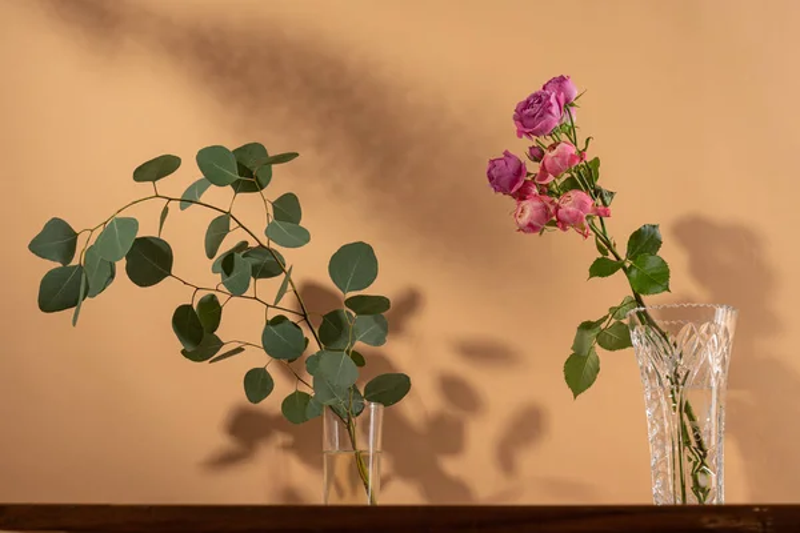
narrower than 0.02 m, the pink rose bloom seen at column 578, row 211?
nope
Estimate depth: the pink rose bloom seen at column 578, row 211. Answer in metres.
roughly 1.43 m
What depth would a depth sensor at the camera report for the clear glass cylinder vase seen at column 684, row 397? Answer in metres.
roughly 1.43 m
Give the true size of the clear glass cylinder vase seen at column 684, row 397 along its longest axis. Answer in metres.
roughly 0.19 m
